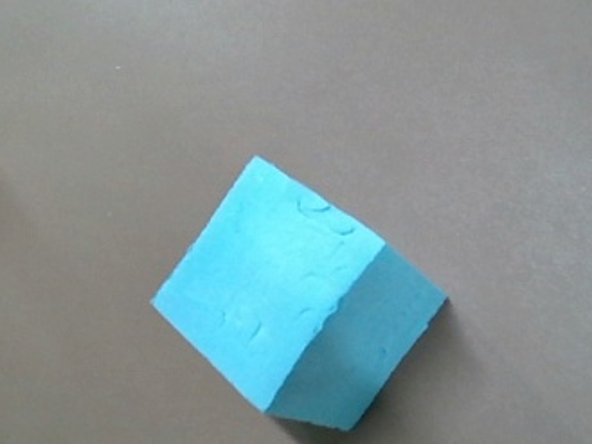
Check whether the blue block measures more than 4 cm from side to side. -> Yep.
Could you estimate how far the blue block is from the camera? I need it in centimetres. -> About 20.7 cm.
